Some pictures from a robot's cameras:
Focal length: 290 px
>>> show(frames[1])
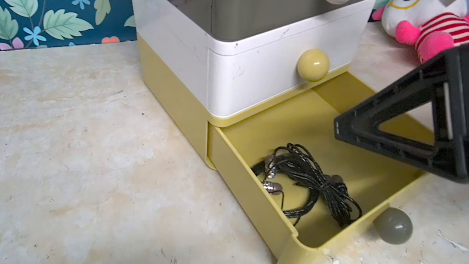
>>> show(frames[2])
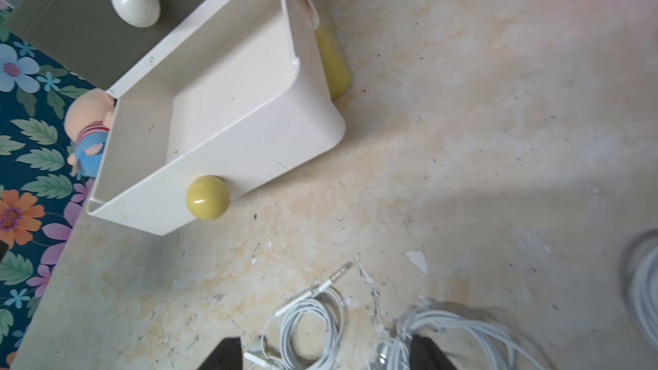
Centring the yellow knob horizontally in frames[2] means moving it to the right.
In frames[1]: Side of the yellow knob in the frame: right.
